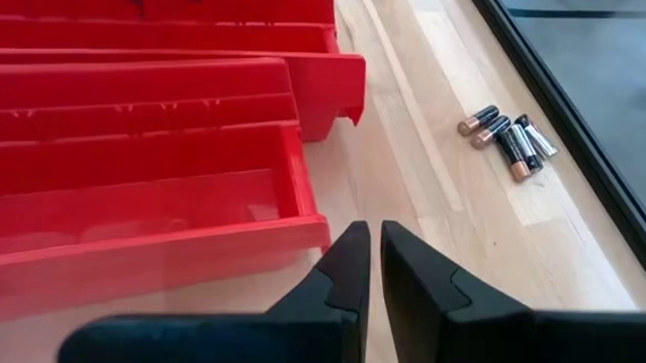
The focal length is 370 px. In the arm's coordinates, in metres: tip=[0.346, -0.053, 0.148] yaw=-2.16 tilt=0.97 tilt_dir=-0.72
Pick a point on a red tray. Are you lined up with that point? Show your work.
Red tray: pixel (145, 196)
Going straight down, the gripper lands at: (312, 340)
Error right in the image ≈ -0.121 m
Error up in the image ≈ 0.085 m
Image right, in the arm's axes = (cos(yaw), sin(yaw)) = (cos(-2.16), sin(-2.16)) = (-0.556, -0.831)
Image up, in the arm's axes = (-sin(yaw), cos(yaw)) = (0.831, -0.556)
Move = error right · image right + error up · image up = -0.121 · (-0.556, -0.831) + 0.085 · (0.831, -0.556) = (0.138, 0.053) m
New position = tip + move = (0.346, -0.053) + (0.138, 0.053) = (0.484, 0.000) m
Distance to move = √(0.138² + 0.053²) = 0.148 m
Lined up (within 0.02 m)? 0.148 ≥ 0.02, so no
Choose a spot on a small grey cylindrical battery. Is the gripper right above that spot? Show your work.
Small grey cylindrical battery: pixel (546, 149)
Going straight down, the gripper lands at: (312, 340)
Error right in the image ≈ 0.217 m
Error up in the image ≈ 0.175 m
Image right, in the arm's axes = (cos(yaw), sin(yaw)) = (cos(-2.16), sin(-2.16)) = (-0.556, -0.831)
Image up, in the arm's axes = (-sin(yaw), cos(yaw)) = (0.831, -0.556)
Move = error right · image right + error up · image up = 0.217 · (-0.556, -0.831) + 0.175 · (0.831, -0.556) = (0.025, -0.278) m
New position = tip + move = (0.346, -0.053) + (0.025, -0.278) = (0.371, -0.331) m
Distance to move = √(0.025² + (-0.278)²) = 0.279 m
Lined up (within 0.02 m)? 0.279 ≥ 0.02, so no
